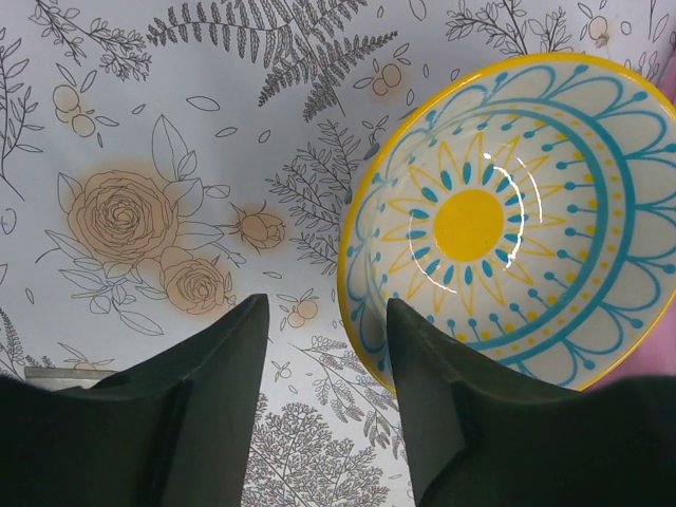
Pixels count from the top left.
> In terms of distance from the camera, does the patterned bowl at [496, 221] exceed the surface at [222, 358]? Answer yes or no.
yes
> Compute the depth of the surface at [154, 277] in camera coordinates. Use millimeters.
roughly 180 millimeters
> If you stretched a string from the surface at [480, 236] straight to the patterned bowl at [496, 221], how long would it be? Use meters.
roughly 0.009 meters
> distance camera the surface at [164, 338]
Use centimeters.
roughly 19.1 centimeters
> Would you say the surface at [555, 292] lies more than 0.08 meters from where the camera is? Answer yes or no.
yes
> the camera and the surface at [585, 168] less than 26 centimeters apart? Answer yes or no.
yes
